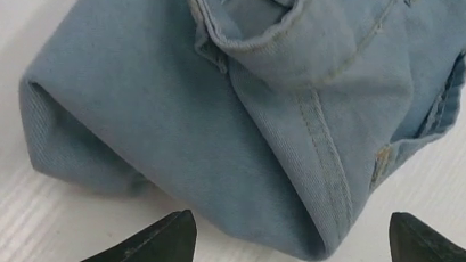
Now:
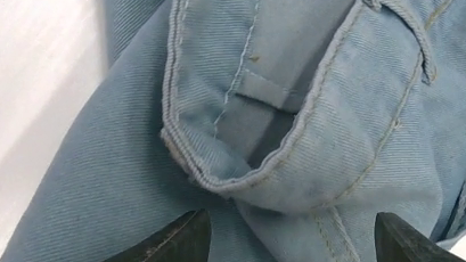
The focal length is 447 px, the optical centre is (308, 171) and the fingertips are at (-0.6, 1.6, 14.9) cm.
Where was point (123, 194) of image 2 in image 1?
[131, 36]
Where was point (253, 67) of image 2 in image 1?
out of view
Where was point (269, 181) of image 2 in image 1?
[267, 50]
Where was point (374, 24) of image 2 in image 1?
out of view
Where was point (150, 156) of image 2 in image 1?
[155, 13]
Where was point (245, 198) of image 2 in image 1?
[243, 62]
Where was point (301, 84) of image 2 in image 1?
out of view
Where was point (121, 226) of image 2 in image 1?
[128, 61]
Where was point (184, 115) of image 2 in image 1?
out of view
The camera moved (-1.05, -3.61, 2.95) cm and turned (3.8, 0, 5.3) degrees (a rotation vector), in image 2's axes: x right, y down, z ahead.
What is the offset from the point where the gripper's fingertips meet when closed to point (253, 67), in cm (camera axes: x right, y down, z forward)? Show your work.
In image 1: out of view, so can't triangulate
Depth by eye ≈ 17.6 cm
Right of the camera = (x - centre x) · depth / focal length = (253 - 308) · 17.6 / 447 = -2.2 cm
Down from the camera = (y - centre y) · depth / focal length = (67 - 171) · 17.6 / 447 = -4.1 cm
From the fingertips = (right, down, depth) - fingertips = (-2.2, -4.1, 17.6) - (-0.6, 1.6, 14.9) = (-1.6, -5.7, 2.7) cm
Between the fingers? no
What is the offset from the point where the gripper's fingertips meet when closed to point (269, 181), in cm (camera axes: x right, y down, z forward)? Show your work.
In image 1: (267, 50)
Lens distortion: small
With the camera's turn undone = (267, 50) rotated by (-3.8, 0, -5.3) degrees = (258, 85)
Shift in y = 85 - 181 = -96 px
Pixels from centre = 85 - 171 = -86 px
Depth = (focal length · move down - pixels from centre · move ahead) / shift = (447 · (-3.61) - (-86) · 2.95) / (-96) = (-1613.67 - (-253.7)) / (-96) = -1359.97 / (-96) = 14.2 cm
Right of the camera = (x - centre x) · depth / focal length = (269 - 308) · 14.2 / 447 = -1.2 cm
Down from the camera = (y - centre y) · depth / focal length = (181 - 171) · 14.2 / 447 = 0.3 cm
From the fingertips = (right, down, depth) - fingertips = (-1.2, 0.3, 14.2) - (-0.6, 1.6, 14.9) = (-0.6, -1.3, -0.7) cm
Between the fingers? maybe
